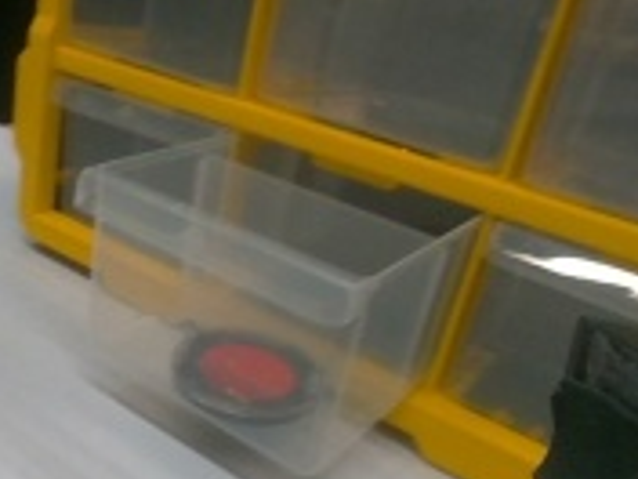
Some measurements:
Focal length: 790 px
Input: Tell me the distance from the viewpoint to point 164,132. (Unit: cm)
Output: 38.2
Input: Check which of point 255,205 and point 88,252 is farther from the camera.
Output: point 88,252
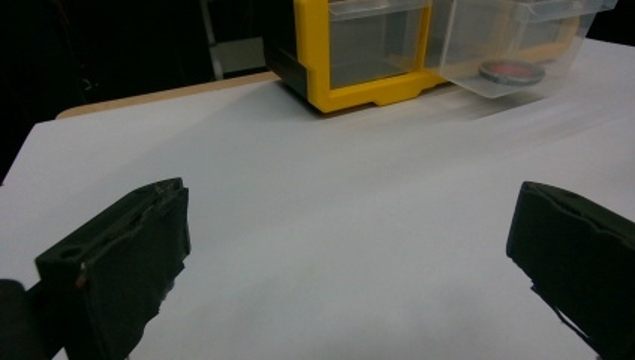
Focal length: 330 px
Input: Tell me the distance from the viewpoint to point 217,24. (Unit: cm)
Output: 147.3
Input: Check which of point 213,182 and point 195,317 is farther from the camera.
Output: point 213,182
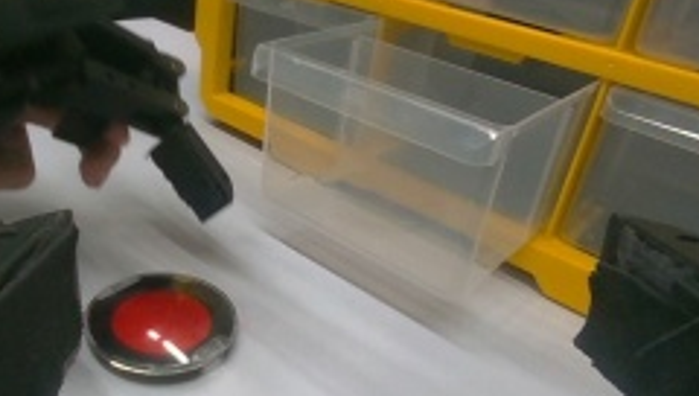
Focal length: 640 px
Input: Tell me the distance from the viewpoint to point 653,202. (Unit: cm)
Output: 29.8
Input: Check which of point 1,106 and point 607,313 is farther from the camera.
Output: point 1,106
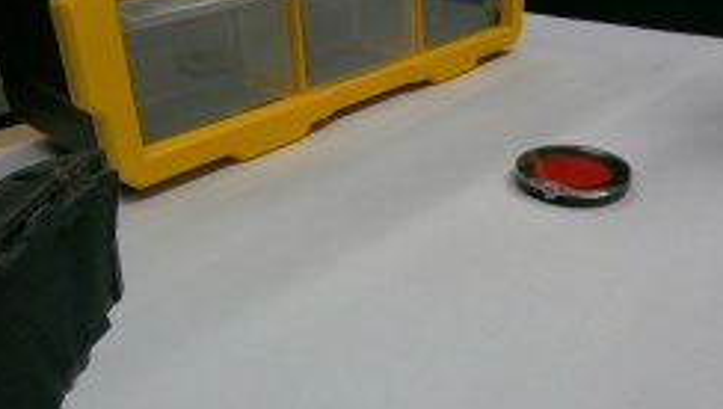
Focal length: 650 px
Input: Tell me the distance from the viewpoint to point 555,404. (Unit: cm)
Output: 21.2
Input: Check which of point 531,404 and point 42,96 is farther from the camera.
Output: point 42,96
